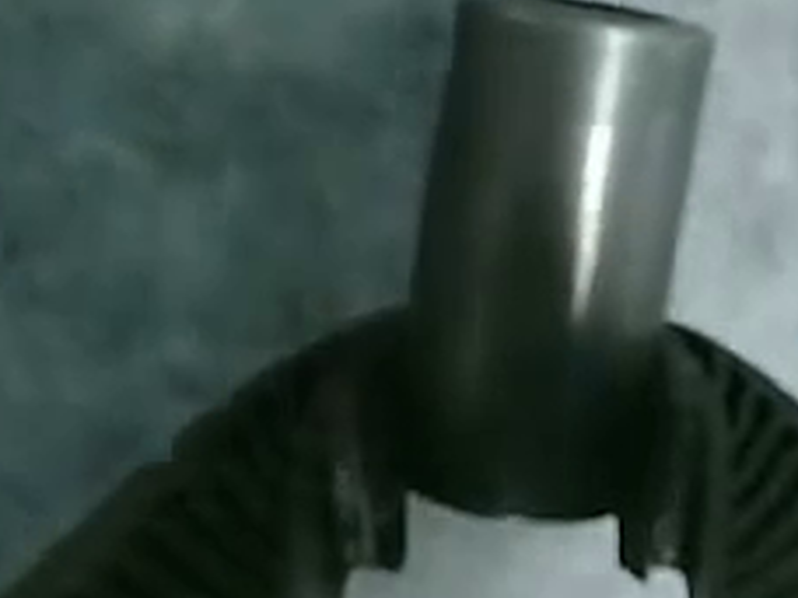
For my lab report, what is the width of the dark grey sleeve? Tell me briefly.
Around 1.9 centimeters, I'd say.
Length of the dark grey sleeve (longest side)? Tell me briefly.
3.8 centimeters.
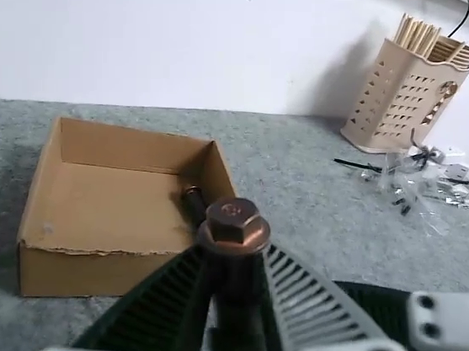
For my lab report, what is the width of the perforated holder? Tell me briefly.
Around 13.3 centimeters, I'd say.
